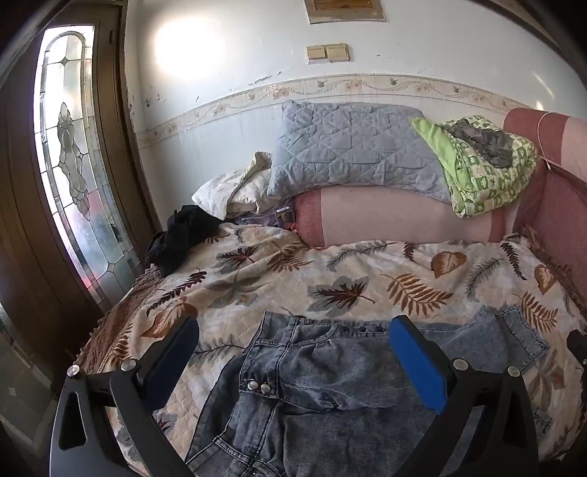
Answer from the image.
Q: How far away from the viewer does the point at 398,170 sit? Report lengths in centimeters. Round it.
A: 59 cm
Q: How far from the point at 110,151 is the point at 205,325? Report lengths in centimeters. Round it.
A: 104 cm
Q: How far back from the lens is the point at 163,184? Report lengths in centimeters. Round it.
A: 113 cm
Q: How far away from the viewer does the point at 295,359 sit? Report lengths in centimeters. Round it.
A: 32 cm
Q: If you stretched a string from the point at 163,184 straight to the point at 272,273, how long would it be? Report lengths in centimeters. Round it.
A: 98 cm
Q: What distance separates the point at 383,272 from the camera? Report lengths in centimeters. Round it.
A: 56 cm
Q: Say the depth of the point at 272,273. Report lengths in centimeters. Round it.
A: 62 cm
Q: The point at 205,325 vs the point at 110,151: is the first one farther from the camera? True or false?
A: false
